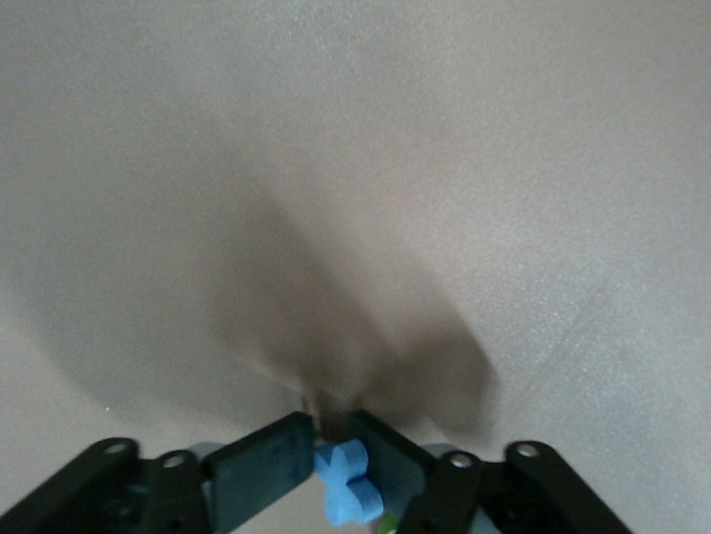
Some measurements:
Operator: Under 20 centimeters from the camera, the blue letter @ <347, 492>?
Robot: yep
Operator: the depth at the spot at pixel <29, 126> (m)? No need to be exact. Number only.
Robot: 0.13
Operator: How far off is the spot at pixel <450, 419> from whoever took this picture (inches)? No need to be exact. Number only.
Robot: 6
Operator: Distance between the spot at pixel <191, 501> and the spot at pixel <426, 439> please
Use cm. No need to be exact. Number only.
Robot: 8
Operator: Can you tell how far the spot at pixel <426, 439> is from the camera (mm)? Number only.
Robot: 143
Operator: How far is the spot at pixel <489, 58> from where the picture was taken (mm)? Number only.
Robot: 112
